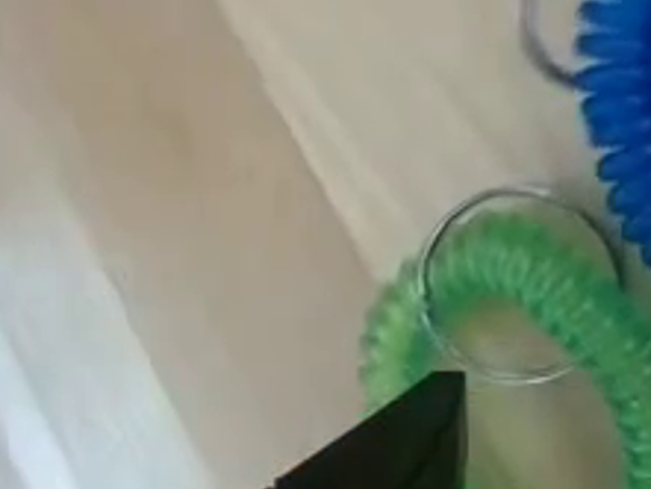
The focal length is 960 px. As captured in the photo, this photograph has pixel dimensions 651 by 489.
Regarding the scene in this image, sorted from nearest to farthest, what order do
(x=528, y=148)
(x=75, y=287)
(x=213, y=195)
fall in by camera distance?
(x=528, y=148) → (x=213, y=195) → (x=75, y=287)

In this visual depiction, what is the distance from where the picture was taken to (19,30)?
177 mm

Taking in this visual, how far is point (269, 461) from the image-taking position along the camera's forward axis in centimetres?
15.2

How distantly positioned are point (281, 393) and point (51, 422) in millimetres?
57

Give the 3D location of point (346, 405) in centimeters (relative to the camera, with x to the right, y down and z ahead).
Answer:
(0.4, 2.3, 14.1)

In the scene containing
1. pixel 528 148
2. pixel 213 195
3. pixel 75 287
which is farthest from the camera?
pixel 75 287

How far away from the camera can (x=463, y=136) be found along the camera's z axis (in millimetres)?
121

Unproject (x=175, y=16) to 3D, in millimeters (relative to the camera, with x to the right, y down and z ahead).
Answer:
(-22, -34, 152)

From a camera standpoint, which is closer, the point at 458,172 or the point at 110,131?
the point at 458,172

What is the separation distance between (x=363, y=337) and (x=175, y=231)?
40 mm

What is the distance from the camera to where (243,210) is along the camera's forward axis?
0.148 metres

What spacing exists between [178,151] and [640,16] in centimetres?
8.2

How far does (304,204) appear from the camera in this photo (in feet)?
0.460

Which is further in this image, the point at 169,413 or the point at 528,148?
the point at 169,413

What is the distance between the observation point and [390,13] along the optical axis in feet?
0.414

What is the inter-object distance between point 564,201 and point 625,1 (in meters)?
0.027

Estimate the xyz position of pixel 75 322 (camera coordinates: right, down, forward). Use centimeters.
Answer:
(-4.2, 1.3, 17.7)

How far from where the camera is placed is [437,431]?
3.30 inches

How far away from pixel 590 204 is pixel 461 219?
1.8cm

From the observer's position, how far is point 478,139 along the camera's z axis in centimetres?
12.0

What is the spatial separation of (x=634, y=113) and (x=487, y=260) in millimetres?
26

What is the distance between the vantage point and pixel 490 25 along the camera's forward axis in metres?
0.117

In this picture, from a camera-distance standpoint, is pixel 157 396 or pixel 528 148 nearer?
pixel 528 148
